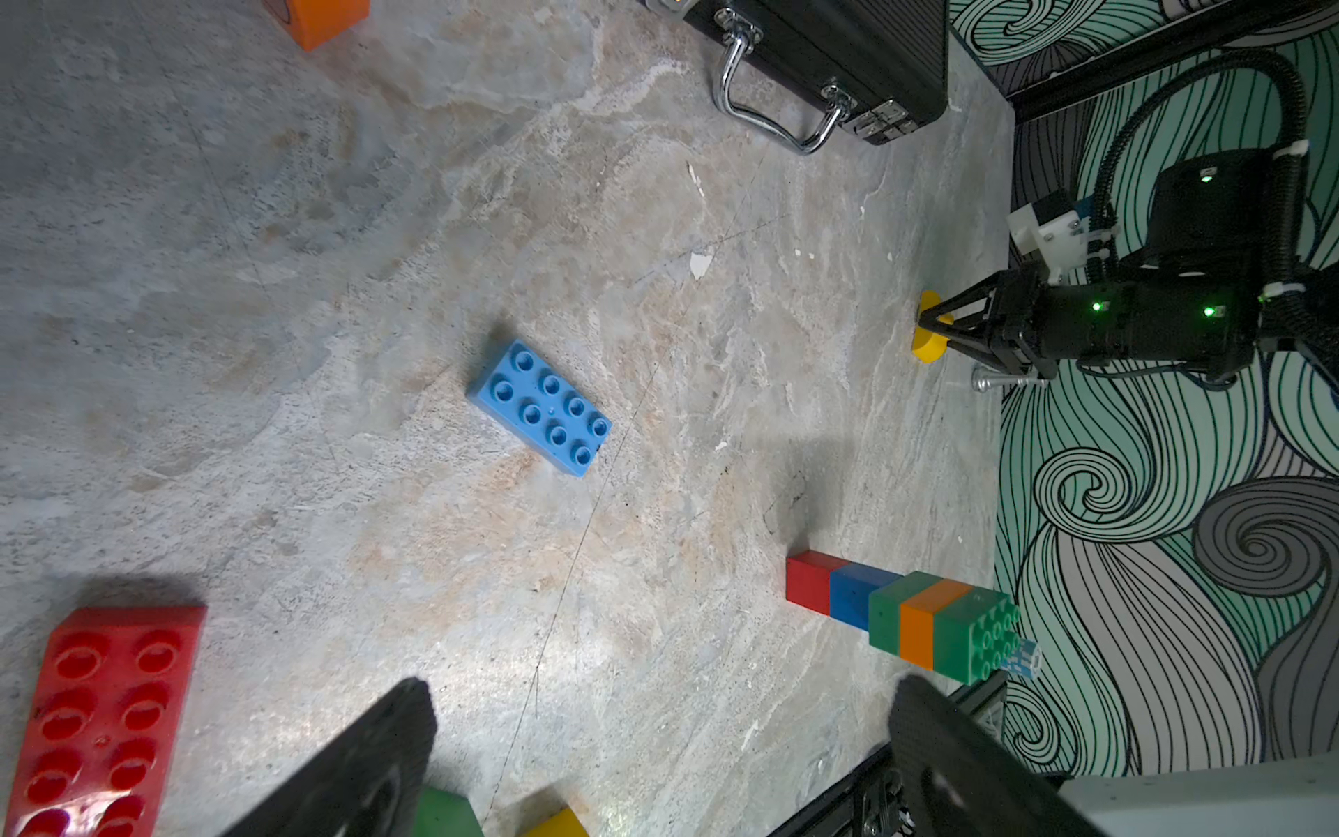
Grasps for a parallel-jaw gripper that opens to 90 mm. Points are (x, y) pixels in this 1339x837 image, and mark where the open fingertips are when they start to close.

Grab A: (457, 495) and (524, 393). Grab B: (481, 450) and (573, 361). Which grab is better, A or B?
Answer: B

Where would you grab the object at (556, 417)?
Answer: [[506, 460], [567, 366]]

